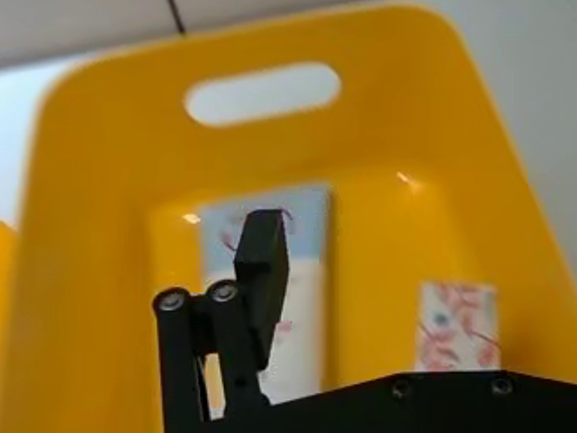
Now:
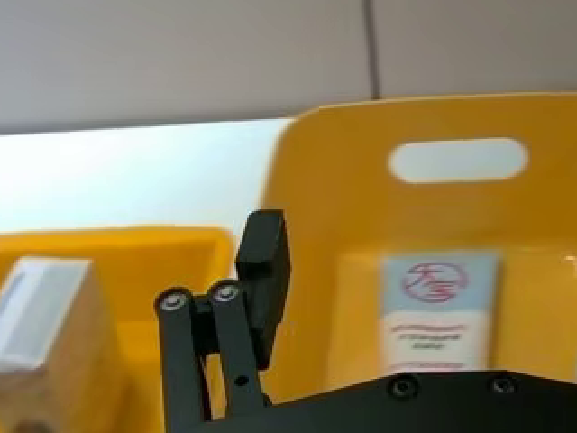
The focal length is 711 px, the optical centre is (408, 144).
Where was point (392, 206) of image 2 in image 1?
[197, 155]
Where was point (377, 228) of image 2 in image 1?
[186, 180]
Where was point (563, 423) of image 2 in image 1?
on the gripper
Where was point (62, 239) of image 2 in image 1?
out of view
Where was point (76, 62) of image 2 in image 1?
out of view
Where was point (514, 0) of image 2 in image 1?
out of view
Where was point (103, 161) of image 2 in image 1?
out of view
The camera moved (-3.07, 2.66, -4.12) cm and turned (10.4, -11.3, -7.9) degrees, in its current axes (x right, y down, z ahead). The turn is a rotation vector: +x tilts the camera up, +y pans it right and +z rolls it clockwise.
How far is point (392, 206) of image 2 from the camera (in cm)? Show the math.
Match in image 1: (197, 155)
Lens distortion: small
Corrected for the turn = (197, 155) rotated by (-10.4, 11.3, 7.9) degrees = (332, 264)
Parallax in x = 332 - 392 = -60 px
Pixels from centre = 332 - 408 = -76 px
Depth = (focal length * move right - pixels from centre * move ahead) / parallax = (711 * (-3.07) - (-76) * (-4.12)) / (-60) = (-2182.77 - 313.12) / (-60) = -2495.89 / (-60) = 41.6 cm
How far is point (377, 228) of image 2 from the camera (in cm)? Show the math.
Match in image 1: (186, 180)
Lens distortion: small
Corrected for the turn = (186, 180) rotated by (-10.4, 11.3, 7.9) degrees = (318, 287)
Parallax in x = 318 - 377 = -59 px
Pixels from centre = 318 - 408 = -90 px
Depth = (focal length * move right - pixels from centre * move ahead) / parallax = (711 * (-3.07) - (-90) * (-4.12)) / (-59) = (-2182.77 - 370.8) / (-59) = -2553.57 / (-59) = 43.3 cm
